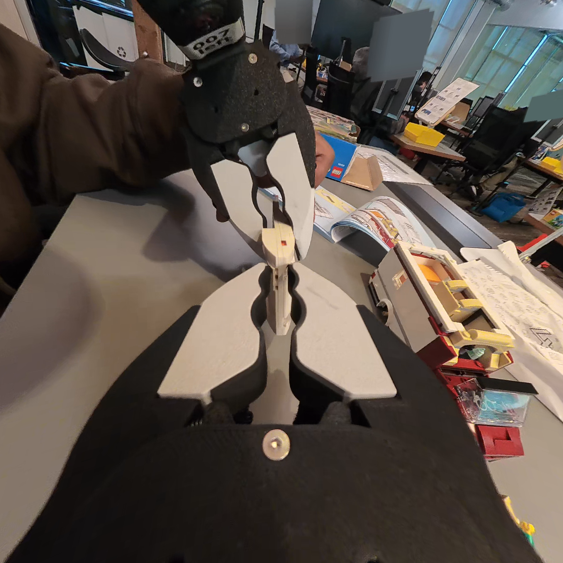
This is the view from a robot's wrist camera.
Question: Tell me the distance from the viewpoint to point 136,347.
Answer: 18.2 cm

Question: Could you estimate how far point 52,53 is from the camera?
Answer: 310.7 cm

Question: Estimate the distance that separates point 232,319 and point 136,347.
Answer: 13.8 cm

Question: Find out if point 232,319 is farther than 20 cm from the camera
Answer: No

